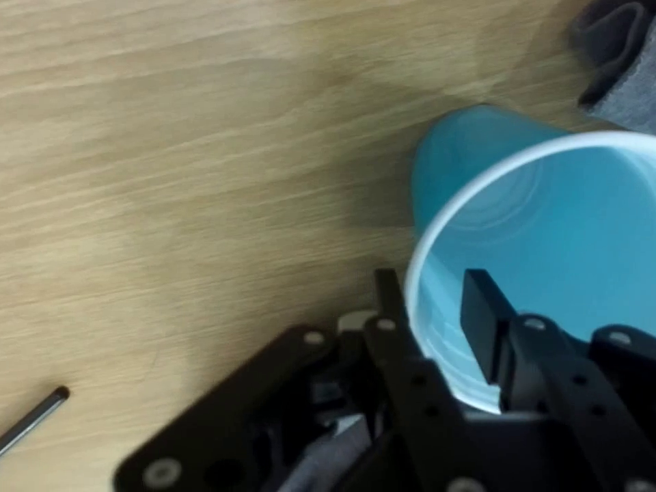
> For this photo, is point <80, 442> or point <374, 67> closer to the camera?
point <374, 67>
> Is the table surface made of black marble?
No, the surface is light brown with a wood grain.
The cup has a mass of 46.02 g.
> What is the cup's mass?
46.02 g
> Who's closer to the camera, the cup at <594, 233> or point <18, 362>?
the cup at <594, 233>
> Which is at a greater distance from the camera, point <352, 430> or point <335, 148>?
point <352, 430>
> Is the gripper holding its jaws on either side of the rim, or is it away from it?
On either side of the rim
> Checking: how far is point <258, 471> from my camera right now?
9.1 cm
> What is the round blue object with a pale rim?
It is a cup.
